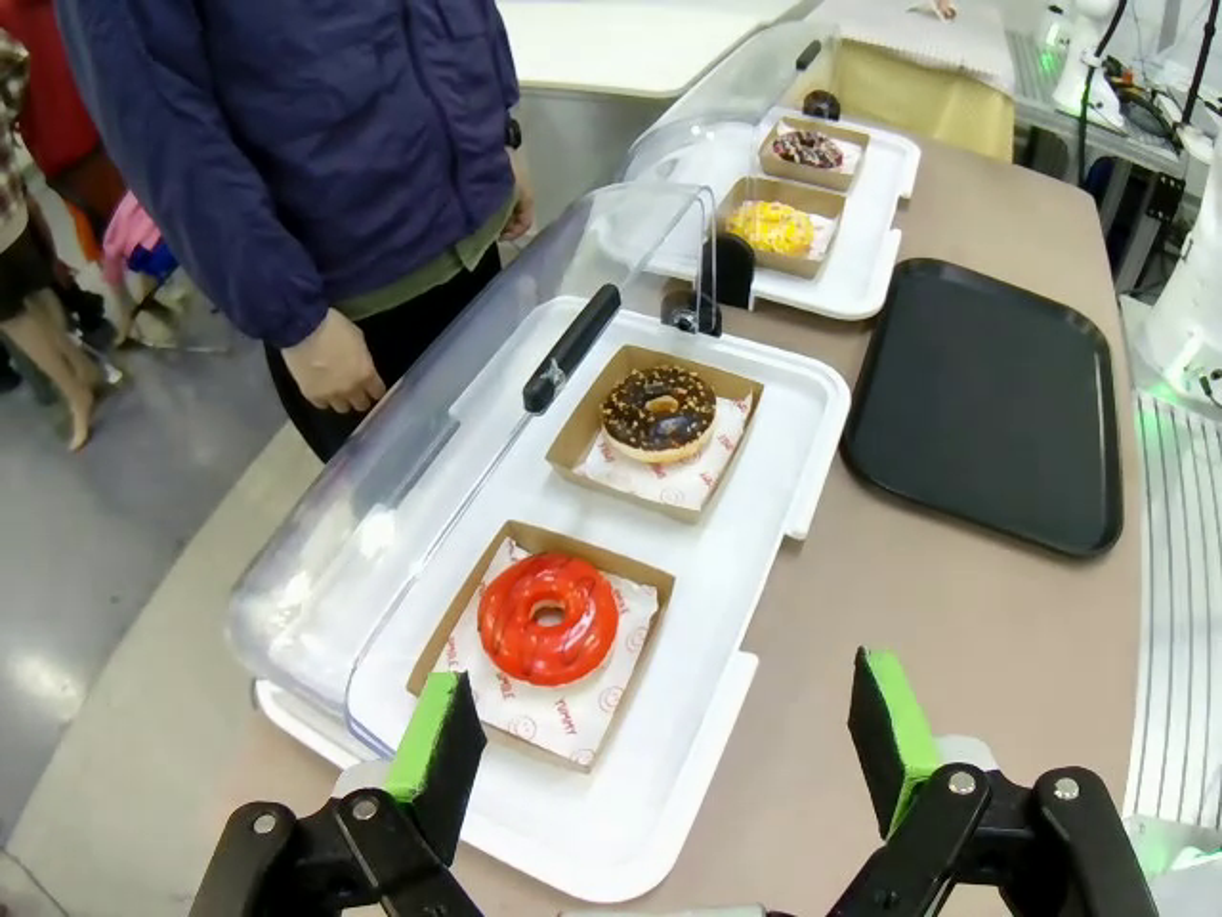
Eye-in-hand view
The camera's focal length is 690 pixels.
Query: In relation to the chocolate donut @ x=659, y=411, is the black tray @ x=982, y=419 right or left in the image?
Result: right
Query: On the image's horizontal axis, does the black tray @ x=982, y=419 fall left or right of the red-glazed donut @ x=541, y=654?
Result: right
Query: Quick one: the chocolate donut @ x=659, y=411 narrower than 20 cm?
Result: yes
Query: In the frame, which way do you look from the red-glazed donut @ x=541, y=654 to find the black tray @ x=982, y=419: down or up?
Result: up
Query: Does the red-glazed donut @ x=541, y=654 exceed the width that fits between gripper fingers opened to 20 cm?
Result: no
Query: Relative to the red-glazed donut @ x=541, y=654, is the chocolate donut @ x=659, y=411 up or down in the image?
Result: up
